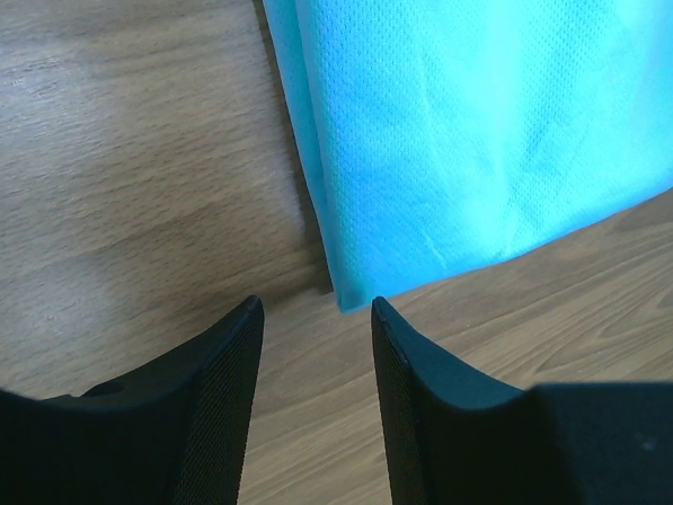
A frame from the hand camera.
[INFO] which farther the spot at column 618, row 299 or the spot at column 390, row 116: The spot at column 618, row 299
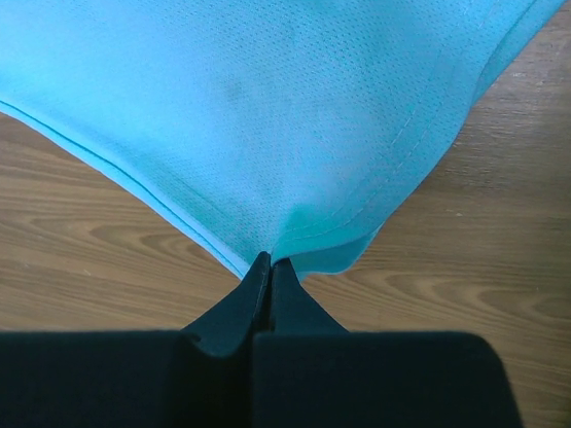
[INFO] which farther the spot at column 204, row 304 or the spot at column 424, row 164: The spot at column 204, row 304
